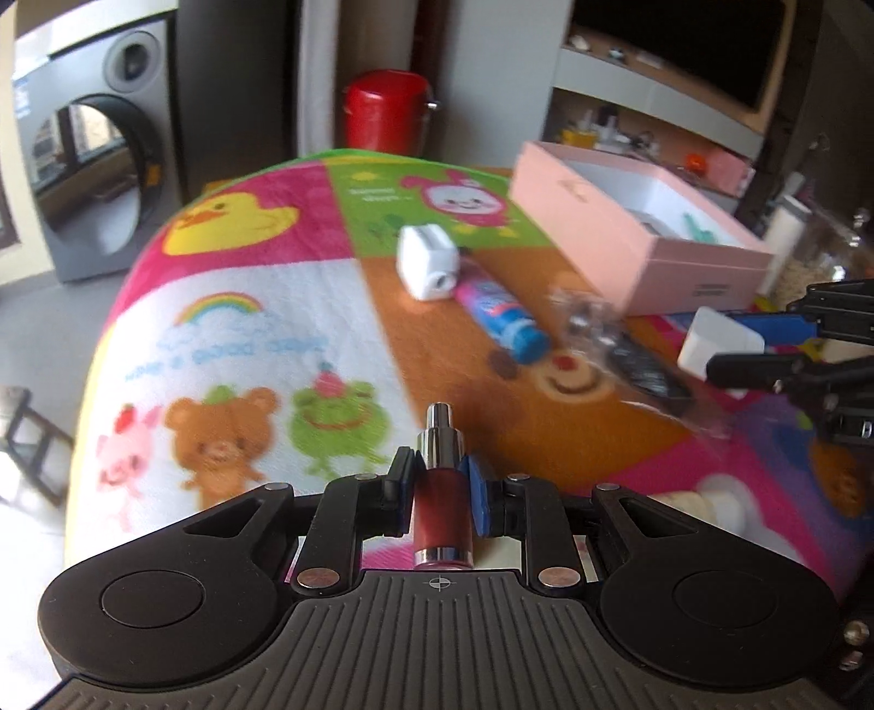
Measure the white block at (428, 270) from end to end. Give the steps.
True size ≈ 4.8 cm
Edges: (428, 224), (428, 301)
Size in the image = 301 - 224 = 77 px
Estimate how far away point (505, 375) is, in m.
0.22
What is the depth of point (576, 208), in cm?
29.7
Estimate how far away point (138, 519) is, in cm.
12.7
